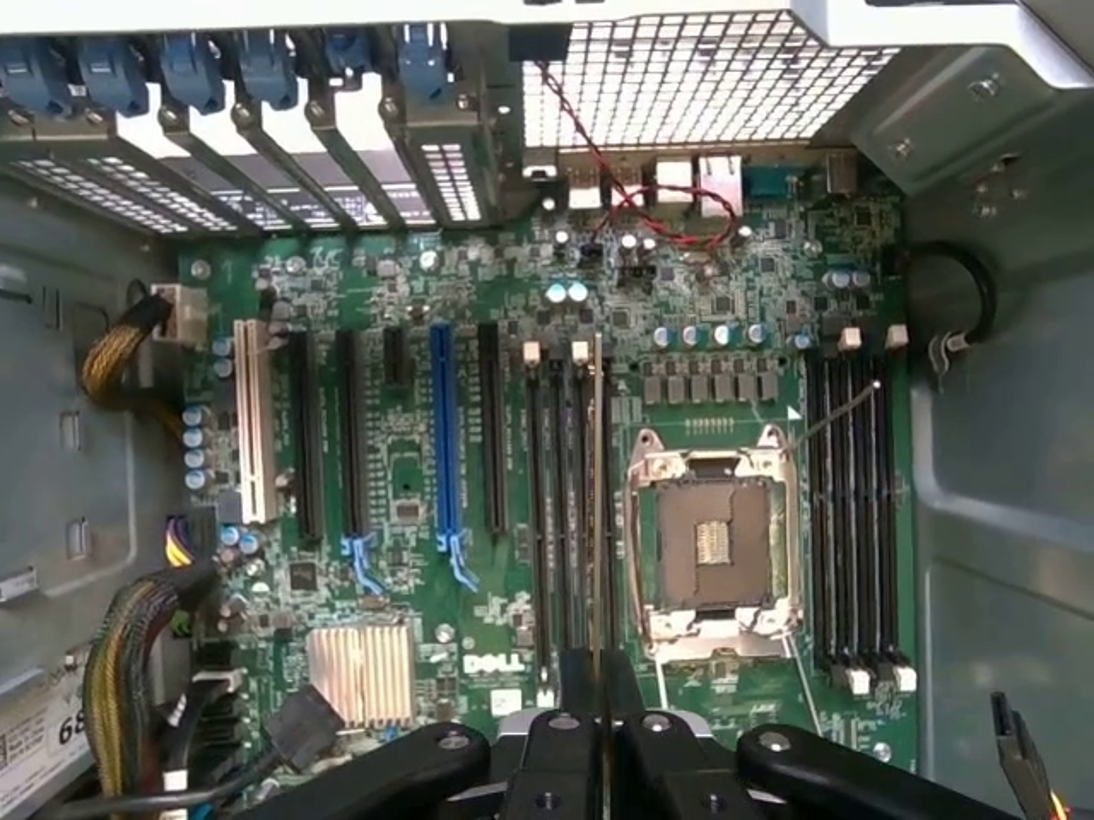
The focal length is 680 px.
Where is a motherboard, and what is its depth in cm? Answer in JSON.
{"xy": [388, 385], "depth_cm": 29.4}
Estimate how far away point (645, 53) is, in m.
0.193
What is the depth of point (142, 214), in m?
0.255
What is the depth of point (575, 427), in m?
0.299
